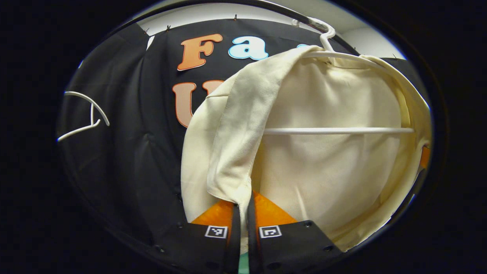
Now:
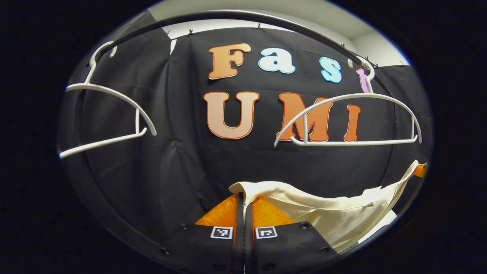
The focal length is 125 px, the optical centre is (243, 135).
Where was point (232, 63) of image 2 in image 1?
[201, 54]
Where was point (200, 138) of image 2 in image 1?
[171, 130]
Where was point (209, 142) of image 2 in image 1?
[180, 134]
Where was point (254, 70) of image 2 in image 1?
[224, 59]
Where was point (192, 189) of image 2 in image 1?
[168, 183]
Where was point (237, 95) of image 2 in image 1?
[204, 85]
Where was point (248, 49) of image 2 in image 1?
[220, 38]
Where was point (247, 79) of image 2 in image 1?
[215, 68]
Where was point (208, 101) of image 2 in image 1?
[176, 93]
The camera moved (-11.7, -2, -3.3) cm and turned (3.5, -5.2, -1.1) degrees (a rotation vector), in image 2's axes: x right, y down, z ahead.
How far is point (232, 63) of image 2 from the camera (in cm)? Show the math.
Match in image 1: (201, 54)
Lens distortion: too large to triangulate
Estimated depth ≈ 65.5 cm
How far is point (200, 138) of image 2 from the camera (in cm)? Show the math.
Match in image 1: (171, 130)
Lens distortion: too large to triangulate
Estimated depth ≈ 78.7 cm
